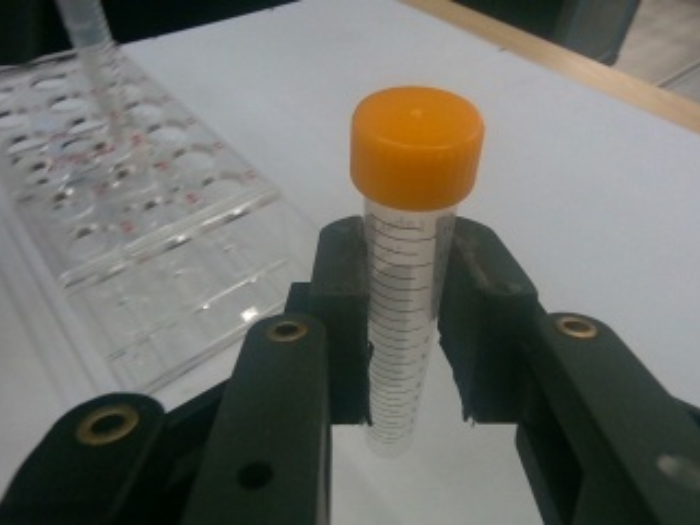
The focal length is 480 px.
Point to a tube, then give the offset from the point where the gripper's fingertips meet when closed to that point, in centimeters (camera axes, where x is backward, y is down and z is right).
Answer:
(403, 296), offset (2.4, -0.2, -0.3)

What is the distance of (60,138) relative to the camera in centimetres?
20.0

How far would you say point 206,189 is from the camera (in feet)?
0.58

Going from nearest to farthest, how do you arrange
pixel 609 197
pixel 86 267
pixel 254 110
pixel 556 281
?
1. pixel 86 267
2. pixel 556 281
3. pixel 609 197
4. pixel 254 110

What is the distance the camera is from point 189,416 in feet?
0.22

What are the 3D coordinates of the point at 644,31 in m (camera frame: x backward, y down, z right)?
(-2.255, -1.131, 1.441)

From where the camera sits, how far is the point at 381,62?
0.41m

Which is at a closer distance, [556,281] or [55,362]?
[55,362]

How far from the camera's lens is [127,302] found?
0.23 metres

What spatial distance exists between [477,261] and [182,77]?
1.185 ft

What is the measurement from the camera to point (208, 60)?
1.302 ft

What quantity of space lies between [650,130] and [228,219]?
13.14 inches

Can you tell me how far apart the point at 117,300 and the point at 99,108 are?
0.09 metres

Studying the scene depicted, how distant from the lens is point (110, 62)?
0.726 ft

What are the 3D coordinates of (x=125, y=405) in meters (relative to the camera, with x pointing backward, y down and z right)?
(-0.061, 0.018, -0.029)

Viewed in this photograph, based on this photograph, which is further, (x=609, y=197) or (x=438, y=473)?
(x=609, y=197)

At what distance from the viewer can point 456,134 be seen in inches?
2.50

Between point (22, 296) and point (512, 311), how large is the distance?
0.784 feet
